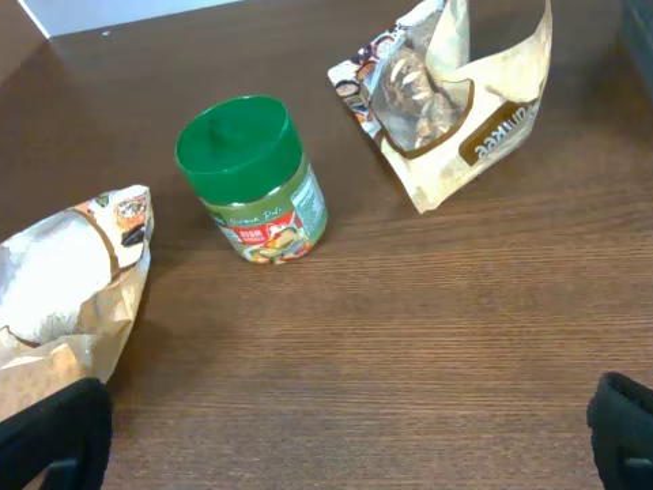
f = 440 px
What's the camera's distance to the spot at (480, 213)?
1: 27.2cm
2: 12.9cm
1

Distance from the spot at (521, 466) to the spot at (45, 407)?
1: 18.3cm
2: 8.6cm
1

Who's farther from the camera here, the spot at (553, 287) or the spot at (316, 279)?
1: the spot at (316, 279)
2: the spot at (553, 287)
1

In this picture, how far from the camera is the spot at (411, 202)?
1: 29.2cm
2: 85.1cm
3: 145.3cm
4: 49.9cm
1

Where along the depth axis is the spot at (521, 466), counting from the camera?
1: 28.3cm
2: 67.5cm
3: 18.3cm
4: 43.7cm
3

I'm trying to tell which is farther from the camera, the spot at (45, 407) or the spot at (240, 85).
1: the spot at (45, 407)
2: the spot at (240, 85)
2

